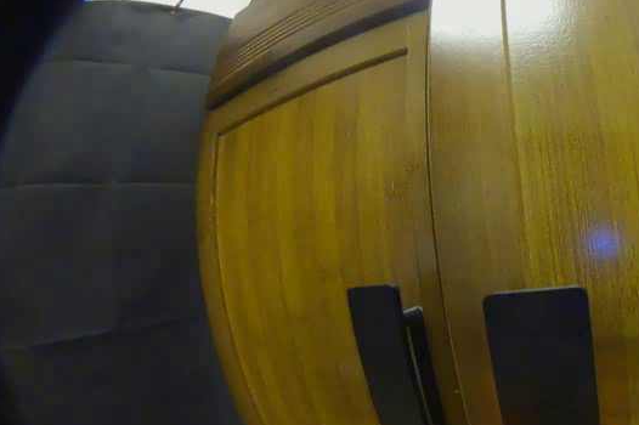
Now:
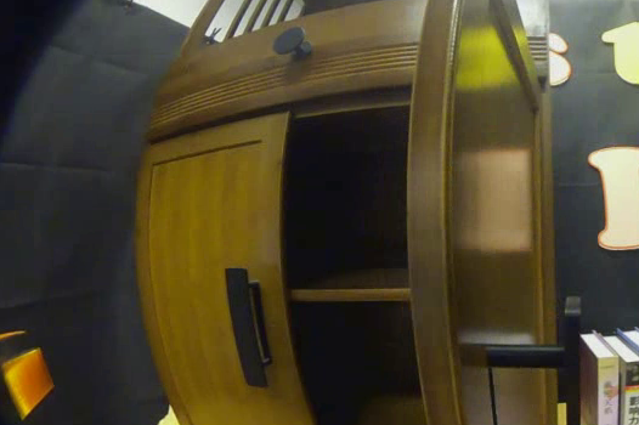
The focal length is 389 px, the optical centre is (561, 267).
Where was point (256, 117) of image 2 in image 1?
[387, 22]
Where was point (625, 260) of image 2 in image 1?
out of view
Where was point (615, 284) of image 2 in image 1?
out of view
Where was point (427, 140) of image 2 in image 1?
moved
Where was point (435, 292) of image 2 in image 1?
moved
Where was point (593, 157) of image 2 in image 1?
out of view
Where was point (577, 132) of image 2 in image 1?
out of view
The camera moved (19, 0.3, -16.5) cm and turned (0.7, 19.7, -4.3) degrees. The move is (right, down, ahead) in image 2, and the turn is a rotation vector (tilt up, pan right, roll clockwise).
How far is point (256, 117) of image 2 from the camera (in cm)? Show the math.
In image 1: (387, 22)
Lens distortion: too large to triangulate
Depth ≈ 30.6 cm
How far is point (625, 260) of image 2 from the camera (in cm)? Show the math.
In image 1: out of view, so can't triangulate
Depth ≈ 104.0 cm
